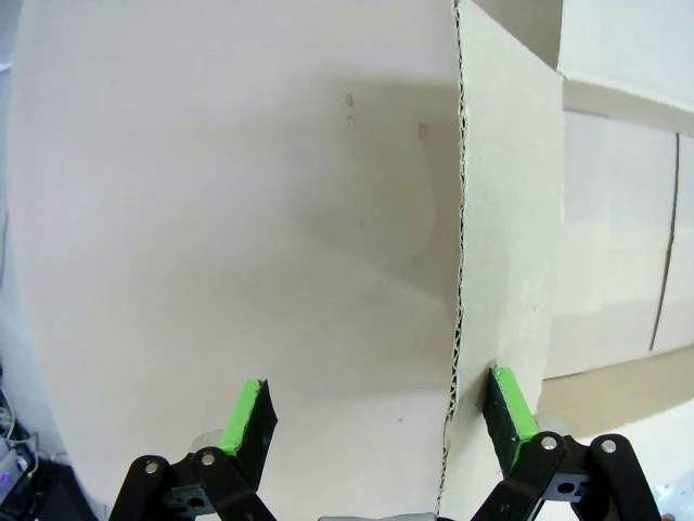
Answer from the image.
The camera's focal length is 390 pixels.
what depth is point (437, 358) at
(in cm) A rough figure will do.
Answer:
33 cm
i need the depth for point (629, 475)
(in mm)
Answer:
69 mm
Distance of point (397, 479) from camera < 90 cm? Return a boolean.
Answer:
True
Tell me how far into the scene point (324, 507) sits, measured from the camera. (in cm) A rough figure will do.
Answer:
36 cm
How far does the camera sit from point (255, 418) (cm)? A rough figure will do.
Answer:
12 cm
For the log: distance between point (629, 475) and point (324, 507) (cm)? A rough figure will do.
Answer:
37 cm
